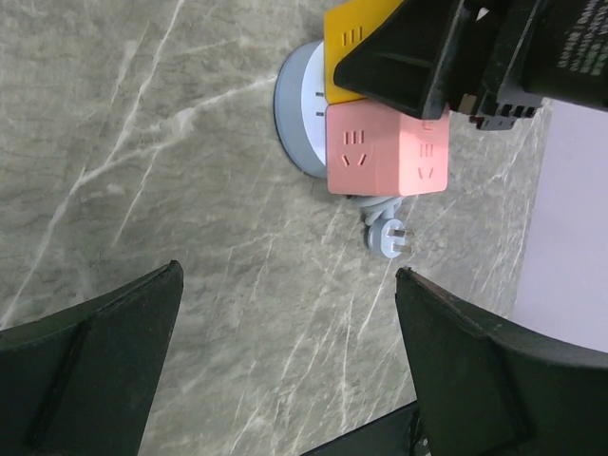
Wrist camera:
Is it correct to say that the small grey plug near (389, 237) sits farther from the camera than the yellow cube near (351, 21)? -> Yes.
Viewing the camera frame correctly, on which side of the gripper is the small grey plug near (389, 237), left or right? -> Right.
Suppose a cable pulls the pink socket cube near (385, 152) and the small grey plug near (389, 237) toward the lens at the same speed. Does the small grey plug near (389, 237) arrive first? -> No.
